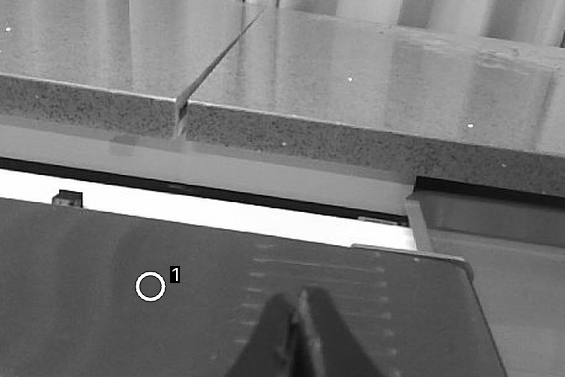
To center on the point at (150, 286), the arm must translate left.
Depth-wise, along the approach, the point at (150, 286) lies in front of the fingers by 184 mm.
